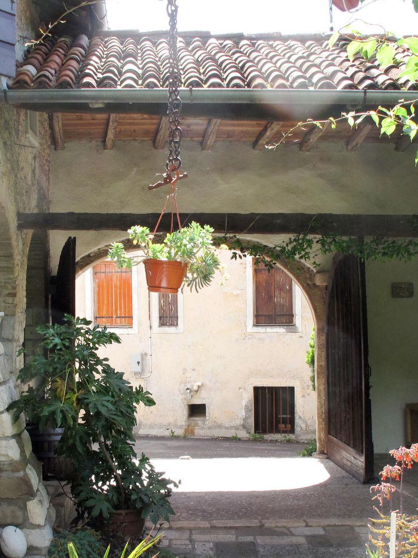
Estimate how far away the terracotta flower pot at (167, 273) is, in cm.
399.4
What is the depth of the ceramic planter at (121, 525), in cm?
482.8
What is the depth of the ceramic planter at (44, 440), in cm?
581.2
